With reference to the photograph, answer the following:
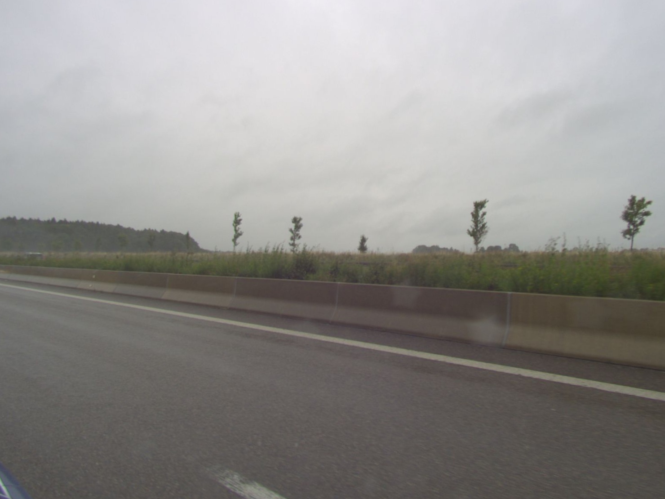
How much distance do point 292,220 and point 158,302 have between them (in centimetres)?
3351

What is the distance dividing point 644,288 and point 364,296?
4.49m

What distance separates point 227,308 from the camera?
1121cm

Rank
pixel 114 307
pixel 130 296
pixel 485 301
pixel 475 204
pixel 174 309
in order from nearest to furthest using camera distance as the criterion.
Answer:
pixel 485 301 < pixel 174 309 < pixel 114 307 < pixel 130 296 < pixel 475 204

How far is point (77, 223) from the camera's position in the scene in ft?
12.4

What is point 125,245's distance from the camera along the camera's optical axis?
73.4m

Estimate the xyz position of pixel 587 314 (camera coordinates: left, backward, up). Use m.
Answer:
(-3.45, -5.97, -0.86)

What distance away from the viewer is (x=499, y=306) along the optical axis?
22.2 feet

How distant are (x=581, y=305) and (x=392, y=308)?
3.11m

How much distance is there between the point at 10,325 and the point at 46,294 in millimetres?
8438

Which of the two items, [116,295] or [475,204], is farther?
[475,204]

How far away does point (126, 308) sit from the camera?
12442 mm

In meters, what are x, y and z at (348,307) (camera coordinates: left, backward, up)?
(-0.32, -8.74, -1.09)

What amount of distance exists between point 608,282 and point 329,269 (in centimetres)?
602

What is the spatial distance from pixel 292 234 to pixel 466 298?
39900 millimetres

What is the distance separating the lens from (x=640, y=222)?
86.1 feet

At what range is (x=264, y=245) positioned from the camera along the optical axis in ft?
40.3

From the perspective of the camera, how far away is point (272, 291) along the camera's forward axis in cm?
1044

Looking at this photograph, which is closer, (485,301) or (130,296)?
(485,301)

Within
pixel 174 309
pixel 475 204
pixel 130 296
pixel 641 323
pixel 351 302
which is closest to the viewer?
pixel 641 323

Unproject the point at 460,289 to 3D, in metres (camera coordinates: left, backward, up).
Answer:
(-2.23, -7.74, -0.68)

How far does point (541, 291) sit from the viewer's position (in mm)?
6941

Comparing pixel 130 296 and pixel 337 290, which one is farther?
pixel 130 296
